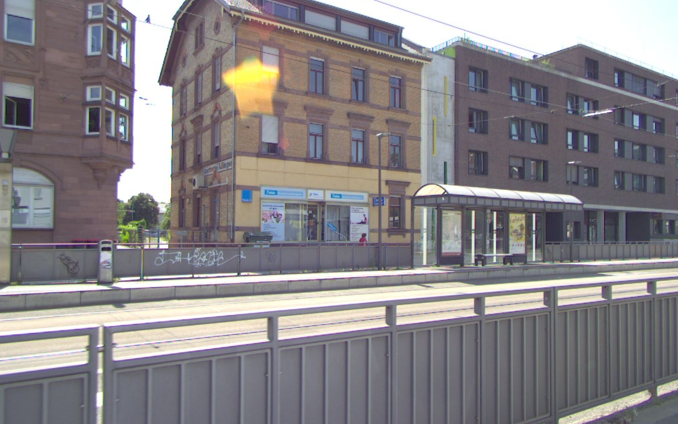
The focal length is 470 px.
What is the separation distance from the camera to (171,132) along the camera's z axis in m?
33.8

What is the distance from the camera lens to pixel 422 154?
32.3m

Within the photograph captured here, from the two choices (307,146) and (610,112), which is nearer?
(307,146)

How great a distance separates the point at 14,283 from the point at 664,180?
195ft

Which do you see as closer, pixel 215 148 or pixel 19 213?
pixel 19 213

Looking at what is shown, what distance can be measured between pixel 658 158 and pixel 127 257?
55.8 m

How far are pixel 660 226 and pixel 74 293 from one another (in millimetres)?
57404

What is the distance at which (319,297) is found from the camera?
403 inches

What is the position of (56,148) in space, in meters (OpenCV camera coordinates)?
(-12.20, -2.65, 19.33)

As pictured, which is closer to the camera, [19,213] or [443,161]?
[19,213]

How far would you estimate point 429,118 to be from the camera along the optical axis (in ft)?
108

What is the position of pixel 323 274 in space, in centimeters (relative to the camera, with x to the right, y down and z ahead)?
(-44, 168, 1306)

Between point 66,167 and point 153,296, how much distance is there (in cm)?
1323

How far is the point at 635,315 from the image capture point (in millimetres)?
4084

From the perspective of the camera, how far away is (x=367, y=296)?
10.4 metres

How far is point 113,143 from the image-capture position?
20.6m

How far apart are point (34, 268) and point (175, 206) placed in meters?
22.4

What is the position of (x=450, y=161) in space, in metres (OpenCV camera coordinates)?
(7.78, -3.42, 34.16)

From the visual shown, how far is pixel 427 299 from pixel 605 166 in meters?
42.2

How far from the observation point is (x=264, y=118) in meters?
25.6

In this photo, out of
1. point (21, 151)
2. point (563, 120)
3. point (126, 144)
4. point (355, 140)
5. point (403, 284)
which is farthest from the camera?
point (563, 120)

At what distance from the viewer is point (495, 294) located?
11.5 meters

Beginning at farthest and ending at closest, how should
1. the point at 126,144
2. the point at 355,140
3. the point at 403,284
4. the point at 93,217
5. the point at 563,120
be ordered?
the point at 563,120
the point at 355,140
the point at 126,144
the point at 93,217
the point at 403,284
